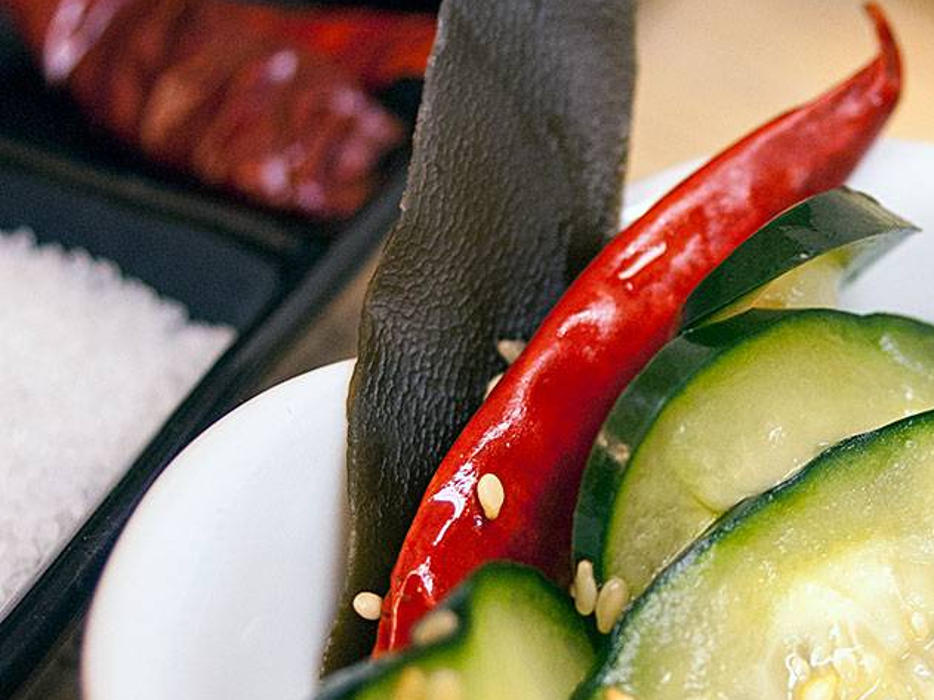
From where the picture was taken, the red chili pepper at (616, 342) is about 18.5 cm away.
